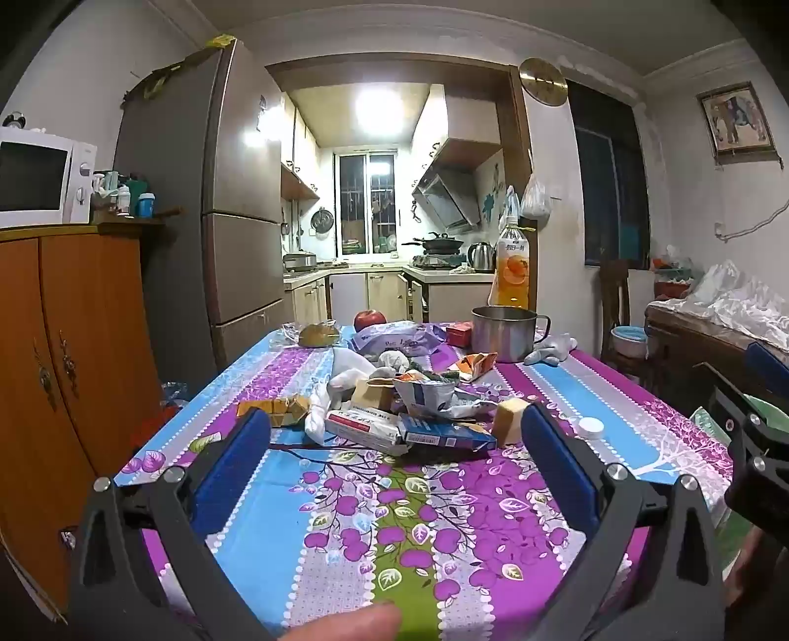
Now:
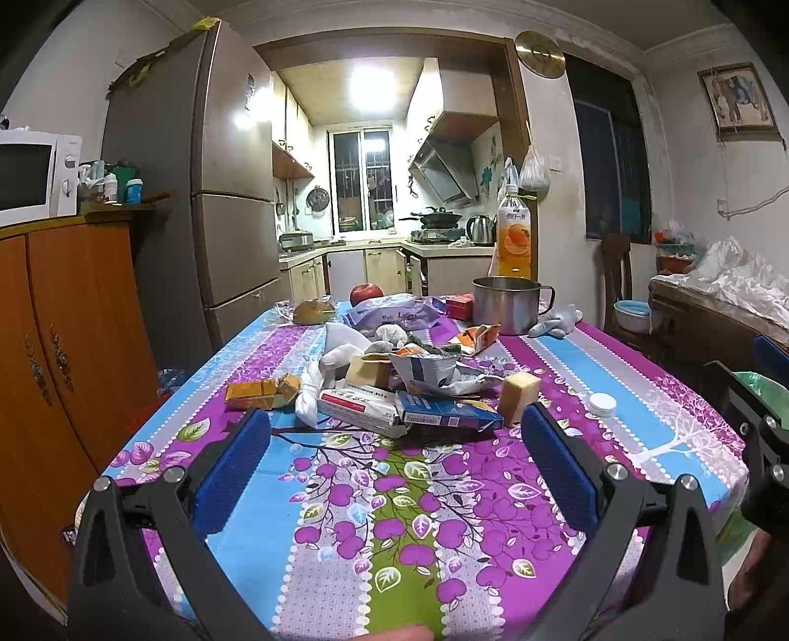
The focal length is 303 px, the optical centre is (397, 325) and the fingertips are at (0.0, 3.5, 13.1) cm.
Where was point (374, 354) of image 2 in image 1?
[379, 379]
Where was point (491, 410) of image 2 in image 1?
[486, 432]
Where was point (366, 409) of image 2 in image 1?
[370, 429]
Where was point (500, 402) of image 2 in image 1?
[494, 425]
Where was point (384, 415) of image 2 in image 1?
[387, 435]
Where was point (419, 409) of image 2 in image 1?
[420, 430]
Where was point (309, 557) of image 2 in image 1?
[318, 560]
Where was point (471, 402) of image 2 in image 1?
[468, 425]
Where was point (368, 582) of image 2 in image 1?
[371, 581]
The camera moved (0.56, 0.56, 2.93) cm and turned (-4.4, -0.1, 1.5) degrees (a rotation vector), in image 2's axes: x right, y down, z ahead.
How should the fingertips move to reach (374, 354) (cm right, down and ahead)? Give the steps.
In image 1: (379, 379)
Lens distortion: small
Corrected for the turn = (379, 379) rotated by (4.4, 0.1, -1.5) degrees = (381, 356)
Shift in x = 381 - 374 = 7 px, too small to triangulate
Depth ~ 35.2 cm
Right of the camera = (x - centre x) * depth / focal length = (374 - 397) * 35.2 / 303 = -2.7 cm
Down from the camera = (y - centre y) * depth / focal length = (354 - 325) * 35.2 / 303 = 3.4 cm
Offset = (right, down, depth) - fingertips = (-2.7, 3.4, 35.2) - (0.0, 3.5, 13.1) = (-2.7, -0.1, 22.1) cm
Would closing now pinch that exact spot? no
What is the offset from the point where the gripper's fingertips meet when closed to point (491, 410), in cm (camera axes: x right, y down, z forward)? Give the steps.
In image 1: (486, 432)
Lens distortion: small
Corrected for the turn = (486, 432) rotated by (4.4, 0.1, -1.5) degrees = (487, 404)
Shift in y = 404 - 410 = -6 px, too small to triangulate
Depth ~ 29.2 cm
Right of the camera ~ 9.7 cm
Down from the camera ~ 8.7 cm
Offset = (right, down, depth) - fingertips = (9.7, 8.7, 29.2) - (0.0, 3.5, 13.1) = (9.7, 5.2, 16.1) cm
Would closing now pinch that exact spot? no
